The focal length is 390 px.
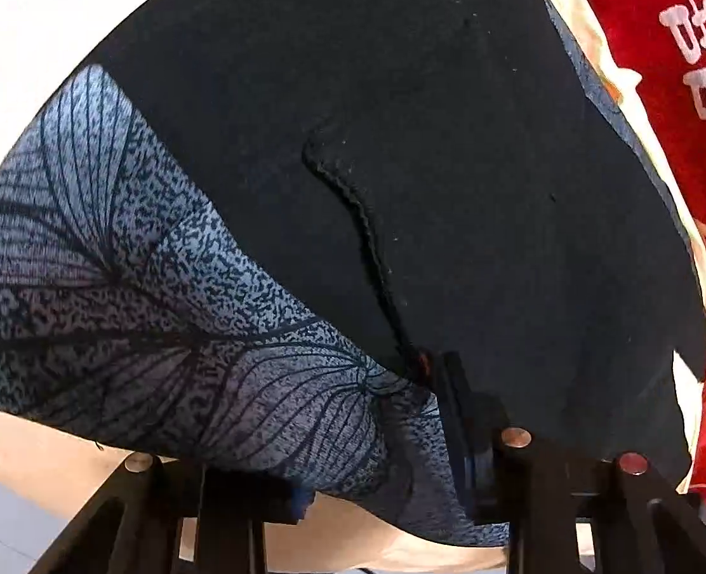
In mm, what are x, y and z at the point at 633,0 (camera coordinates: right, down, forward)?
(256, -263, 218)

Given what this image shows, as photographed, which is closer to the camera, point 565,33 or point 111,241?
point 111,241

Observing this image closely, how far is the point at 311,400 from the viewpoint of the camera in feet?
0.298

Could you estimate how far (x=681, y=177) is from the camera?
1.177 feet

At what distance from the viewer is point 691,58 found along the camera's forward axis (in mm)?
229

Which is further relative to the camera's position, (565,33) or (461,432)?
(565,33)

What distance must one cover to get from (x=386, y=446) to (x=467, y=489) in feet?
0.138

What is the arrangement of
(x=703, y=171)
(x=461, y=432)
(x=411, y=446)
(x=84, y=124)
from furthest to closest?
(x=703, y=171)
(x=411, y=446)
(x=461, y=432)
(x=84, y=124)

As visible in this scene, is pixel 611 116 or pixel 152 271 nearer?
pixel 152 271

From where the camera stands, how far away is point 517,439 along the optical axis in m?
0.077

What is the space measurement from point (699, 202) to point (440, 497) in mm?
539

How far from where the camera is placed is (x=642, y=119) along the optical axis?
30.6 cm

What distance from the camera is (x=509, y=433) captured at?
7.9 centimetres

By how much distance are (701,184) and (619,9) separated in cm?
26.6

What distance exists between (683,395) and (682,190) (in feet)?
0.915

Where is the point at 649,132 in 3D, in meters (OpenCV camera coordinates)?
(0.325, -0.167, 0.317)

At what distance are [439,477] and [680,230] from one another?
0.469 metres

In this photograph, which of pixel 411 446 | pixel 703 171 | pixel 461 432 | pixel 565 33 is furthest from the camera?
pixel 703 171

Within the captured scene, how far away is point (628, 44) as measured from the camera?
0.854 feet

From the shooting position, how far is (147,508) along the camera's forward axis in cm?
5.9

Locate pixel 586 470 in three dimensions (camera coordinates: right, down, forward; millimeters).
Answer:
(50, 42, 69)

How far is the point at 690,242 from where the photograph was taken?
399 mm

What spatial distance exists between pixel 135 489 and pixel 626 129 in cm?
41.5
